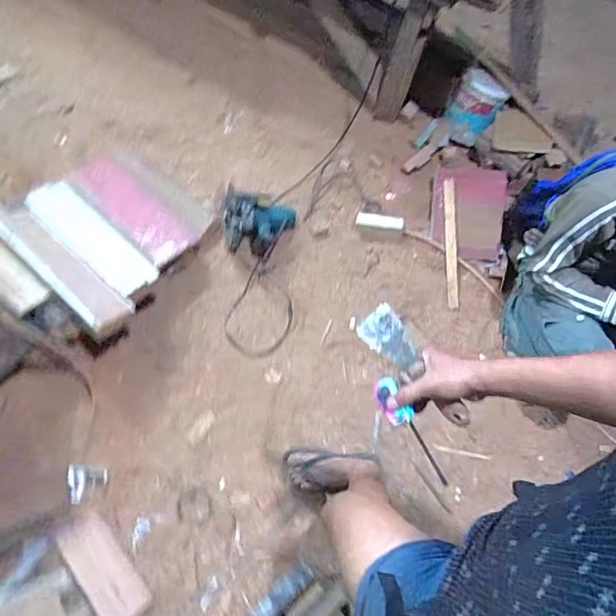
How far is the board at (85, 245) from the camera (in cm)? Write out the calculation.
Edges: (36, 188), (144, 289)
True size: about 39.6 cm
Size in pixels = sqrt((144 - 36)^2 + (289 - 188)^2) = 148 px
Focal length: about 470 px
Depth = focal length * true size / size in pixels = 470 * 39.6 / 148 = 125.8 cm
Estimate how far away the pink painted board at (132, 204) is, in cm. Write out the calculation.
Edges: (98, 157), (193, 248)
True size: about 40.4 cm
Size in pixels = sqrt((193 - 98)^2 + (248 - 157)^2) = 132 px
Depth = focal length * true size / size in pixels = 470 * 40.4 / 132 = 143.8 cm
